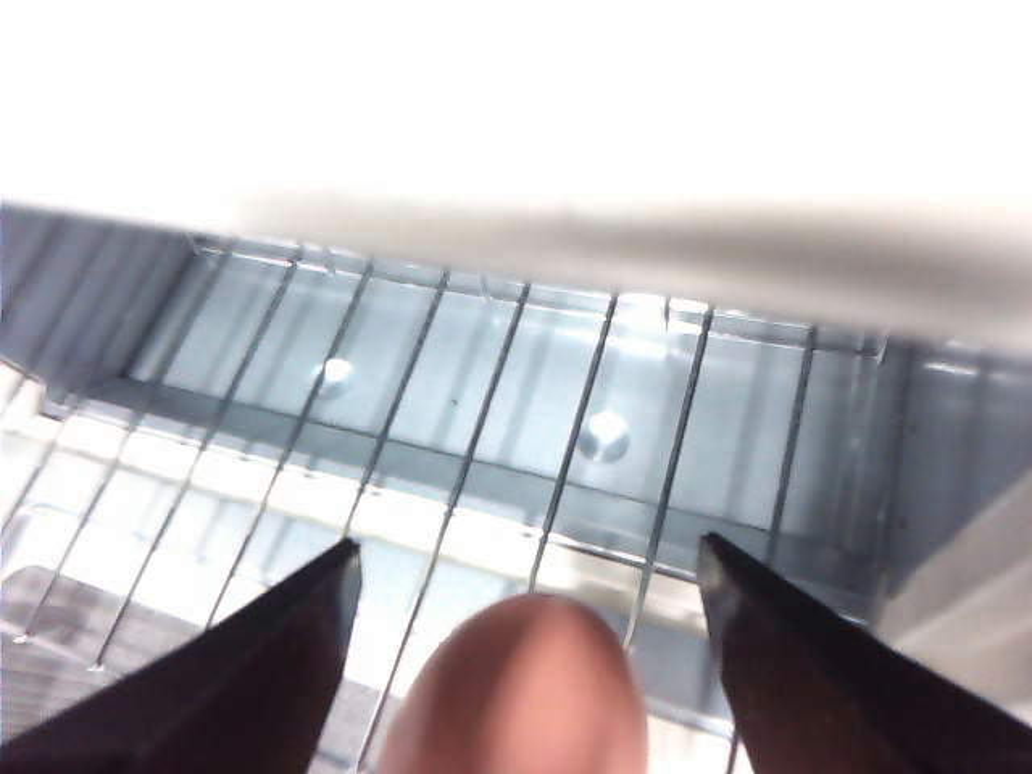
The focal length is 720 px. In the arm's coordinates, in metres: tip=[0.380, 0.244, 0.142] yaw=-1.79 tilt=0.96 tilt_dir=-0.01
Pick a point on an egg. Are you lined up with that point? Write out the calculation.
Egg: pixel (516, 695)
Going straight down, the gripper lands at: (569, 602)
Error right in the picture ≈ -0.007 m
Error up in the picture ≈ -0.019 m
Picture right, in the arm's axes = (cos(yaw), sin(yaw)) = (cos(-1.79), sin(-1.79)) = (-0.217, -0.976)
Picture up, in the arm's axes = (-sin(yaw), cos(yaw)) = (0.976, -0.217)
Move = error right × picture right + error up × picture up = -0.007 × (-0.217, -0.976) + (-0.019) × (0.976, -0.217) = (-0.017, 0.011) m
New position = tip + move = (0.380, 0.244) + (-0.017, 0.011) = (0.363, 0.255) m
Length of the move = √((-0.017)² + 0.011²) = 0.02025 m
Lined up (within 0.02 m)? 0.02025 ≥ 0.02, so no
